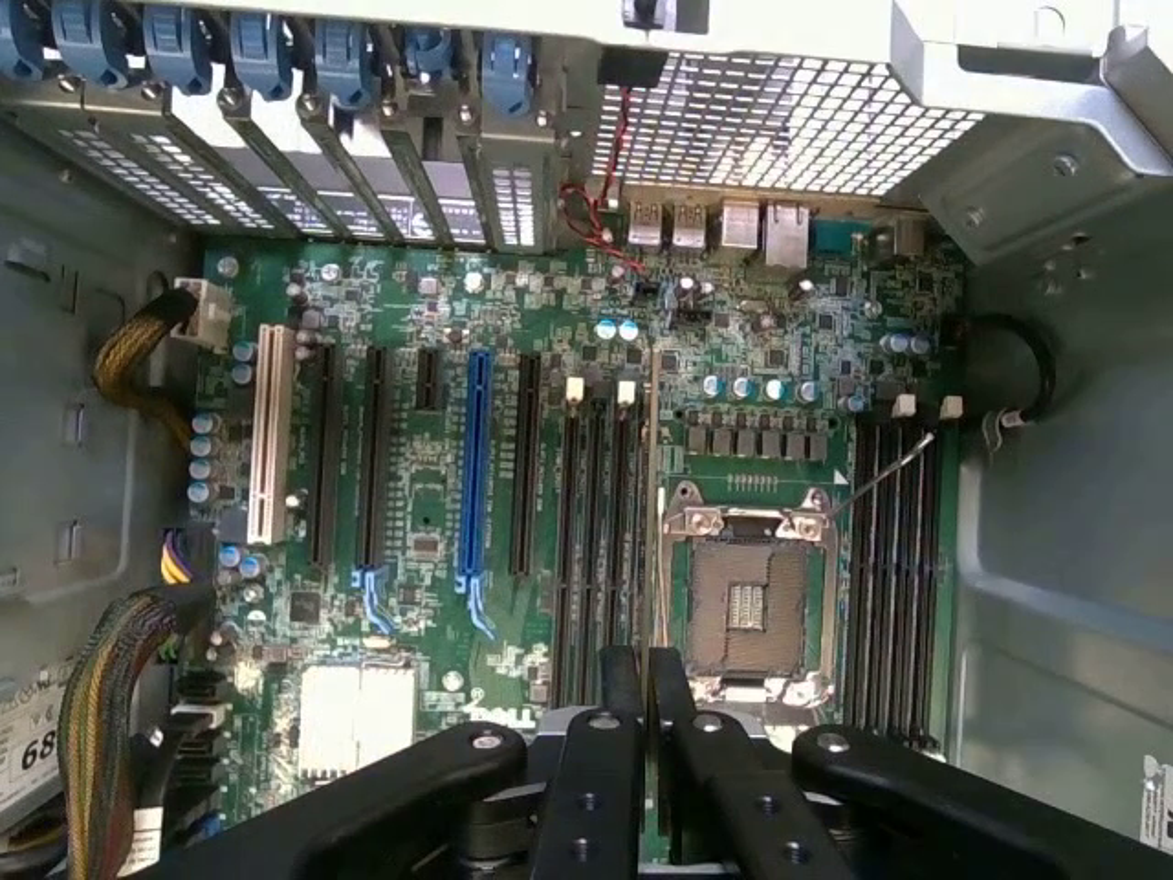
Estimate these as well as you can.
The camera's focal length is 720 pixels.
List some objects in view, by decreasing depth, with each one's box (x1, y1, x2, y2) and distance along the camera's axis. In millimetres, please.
1. green motherboard: [189, 220, 964, 823], 298 mm
2. red wire: [559, 88, 645, 273], 291 mm
3. blue plastic clip: [352, 566, 396, 634], 281 mm
4. black cable: [137, 711, 211, 808], 271 mm
5. black cable: [968, 314, 1058, 424], 259 mm
6. braided cable bundle: [92, 288, 198, 447], 225 mm
7. braided cable bundle: [59, 583, 214, 880], 211 mm
8. blue plastic clip: [405, 28, 453, 79], 178 mm
9. blue plastic clip: [480, 33, 533, 117], 176 mm
10. blue plastic clip: [229, 13, 291, 101], 173 mm
11. blue plastic clip: [315, 20, 374, 110], 173 mm
12. blue plastic clip: [143, 6, 213, 95], 172 mm
13. blue plastic clip: [51, 0, 130, 90], 170 mm

